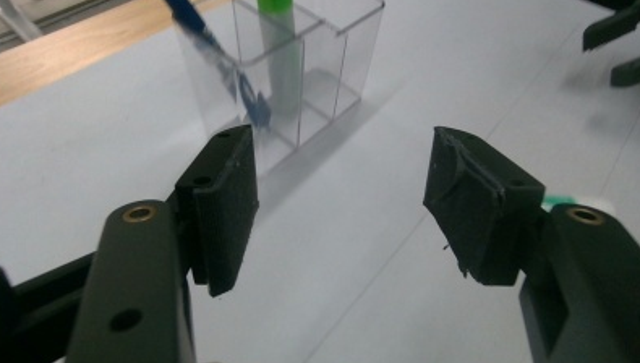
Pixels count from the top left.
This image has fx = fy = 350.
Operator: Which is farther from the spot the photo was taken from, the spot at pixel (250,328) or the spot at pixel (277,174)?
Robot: spot at pixel (277,174)
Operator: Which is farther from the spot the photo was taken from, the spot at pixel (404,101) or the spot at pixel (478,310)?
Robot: spot at pixel (404,101)
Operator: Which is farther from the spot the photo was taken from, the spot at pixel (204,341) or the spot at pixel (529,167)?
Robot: spot at pixel (529,167)
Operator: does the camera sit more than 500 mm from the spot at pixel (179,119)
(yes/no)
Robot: no
